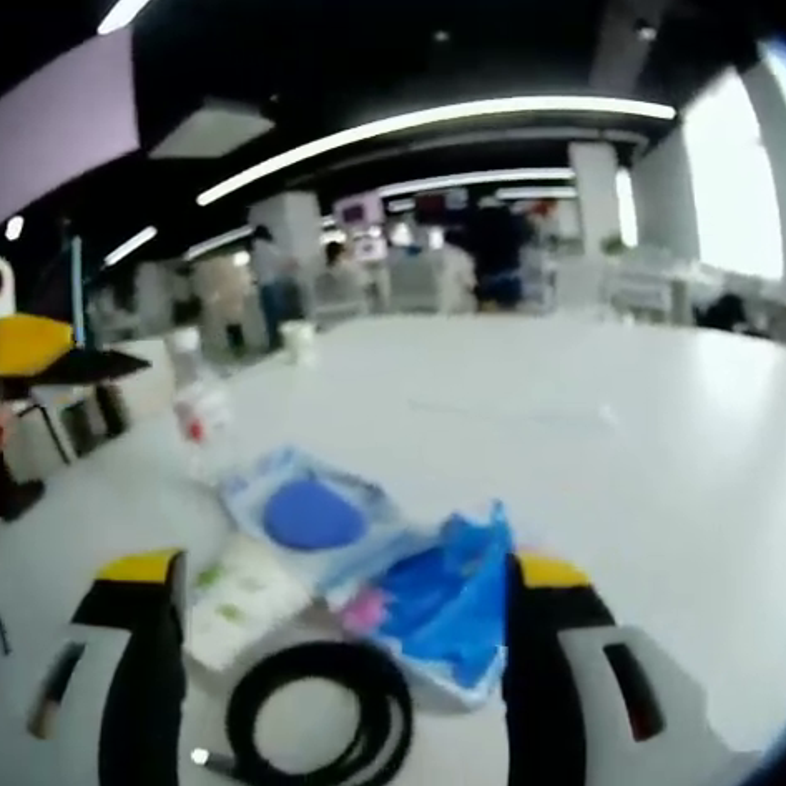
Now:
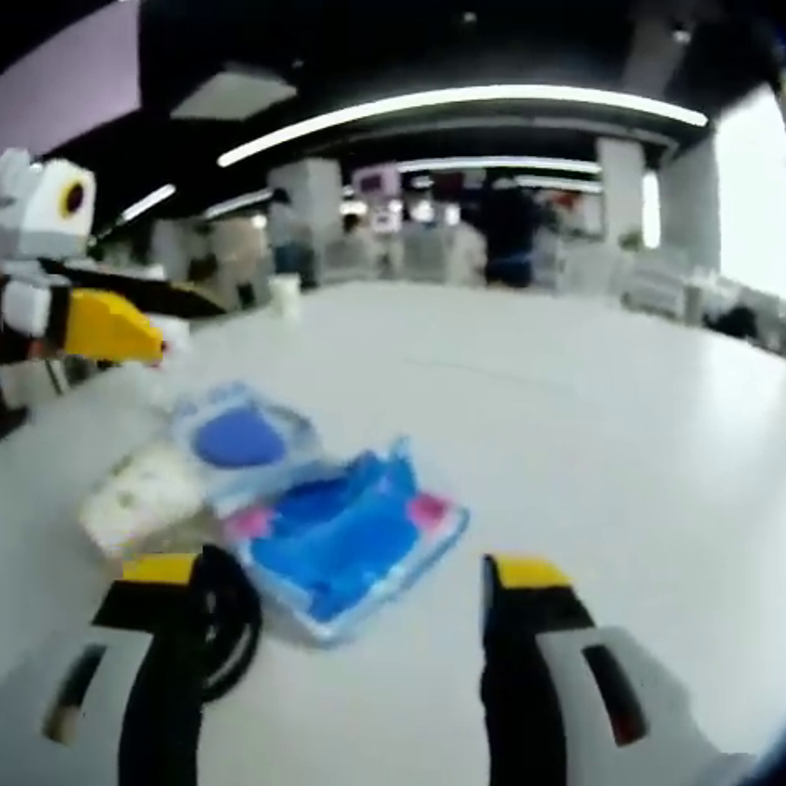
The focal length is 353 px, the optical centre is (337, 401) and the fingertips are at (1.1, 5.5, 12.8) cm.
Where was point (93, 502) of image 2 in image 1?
[190, 621]
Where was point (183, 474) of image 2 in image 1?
[283, 571]
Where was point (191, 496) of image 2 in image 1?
[299, 594]
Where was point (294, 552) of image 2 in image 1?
[426, 633]
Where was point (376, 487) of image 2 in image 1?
[489, 555]
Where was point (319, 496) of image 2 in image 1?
[420, 568]
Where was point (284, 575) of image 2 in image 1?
[422, 656]
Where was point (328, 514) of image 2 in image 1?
[438, 587]
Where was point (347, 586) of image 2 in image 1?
[476, 650]
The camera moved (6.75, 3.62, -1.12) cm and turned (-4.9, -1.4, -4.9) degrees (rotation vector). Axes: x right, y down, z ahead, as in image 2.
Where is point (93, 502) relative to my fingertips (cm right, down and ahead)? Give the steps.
Same point in image 1: (190, 621)
Lens distortion: too large to triangulate
Depth ≈ 17.5 cm
Right of the camera ≈ -15.2 cm
Down from the camera ≈ 6.3 cm
From the fingertips = (right, down, depth) - fingertips = (-15.2, 6.3, 17.5) - (1.1, 5.5, 12.8) = (-16.3, 0.8, 4.7) cm
Between the fingers? no
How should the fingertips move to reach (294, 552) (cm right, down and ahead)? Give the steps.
Same point in image 1: (426, 633)
Lens distortion: too large to triangulate
Depth ≈ 18.0 cm
Right of the camera ≈ -2.3 cm
Down from the camera ≈ 8.3 cm
From the fingertips = (right, down, depth) - fingertips = (-2.3, 8.3, 18.0) - (1.1, 5.5, 12.8) = (-3.4, 2.8, 5.2) cm
Between the fingers? no
